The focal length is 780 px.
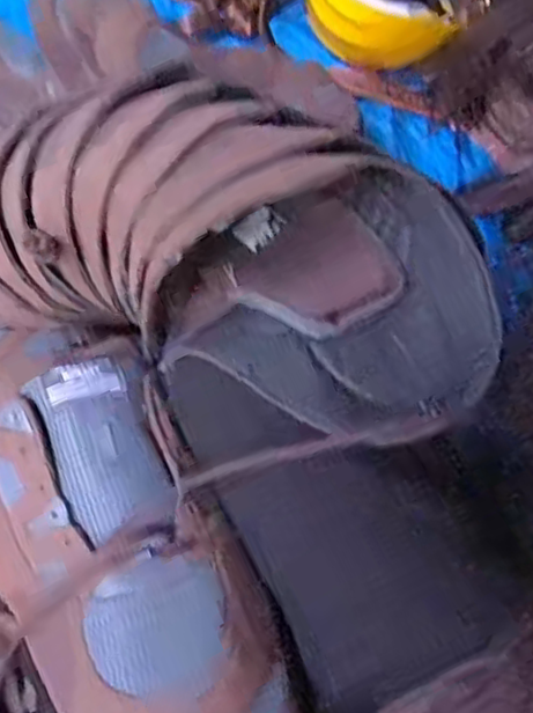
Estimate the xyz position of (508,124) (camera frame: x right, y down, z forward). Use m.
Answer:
(0.293, -0.281, 0.928)

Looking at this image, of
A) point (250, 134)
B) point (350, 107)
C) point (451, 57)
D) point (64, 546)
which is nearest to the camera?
point (64, 546)

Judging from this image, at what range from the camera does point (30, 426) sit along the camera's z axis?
1.354ft

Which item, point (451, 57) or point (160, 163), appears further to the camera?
point (451, 57)

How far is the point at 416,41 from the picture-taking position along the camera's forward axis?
2.779 feet

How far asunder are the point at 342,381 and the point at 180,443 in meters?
0.098

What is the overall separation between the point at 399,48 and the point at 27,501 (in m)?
0.686

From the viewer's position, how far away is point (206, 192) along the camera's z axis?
45.7 cm

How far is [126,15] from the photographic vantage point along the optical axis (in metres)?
0.799

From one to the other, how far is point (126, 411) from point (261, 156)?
0.167 m

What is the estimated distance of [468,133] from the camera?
3.127 feet

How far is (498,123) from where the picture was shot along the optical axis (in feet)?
3.064

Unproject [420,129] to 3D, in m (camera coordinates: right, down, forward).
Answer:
(0.194, -0.286, 0.962)

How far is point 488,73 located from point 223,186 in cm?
59.3

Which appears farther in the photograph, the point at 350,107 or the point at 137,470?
the point at 350,107

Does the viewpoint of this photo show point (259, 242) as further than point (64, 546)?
Yes

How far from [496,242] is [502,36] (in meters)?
0.239

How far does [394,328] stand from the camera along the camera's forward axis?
16.82 inches

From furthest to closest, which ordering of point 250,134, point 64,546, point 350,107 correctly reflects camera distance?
point 350,107 → point 250,134 → point 64,546

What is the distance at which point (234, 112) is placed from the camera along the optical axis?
0.455 meters

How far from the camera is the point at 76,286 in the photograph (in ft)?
1.675

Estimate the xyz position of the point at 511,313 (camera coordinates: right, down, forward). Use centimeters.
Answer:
(28.4, -5.2, 91.0)

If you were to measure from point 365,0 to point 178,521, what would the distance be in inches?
25.85
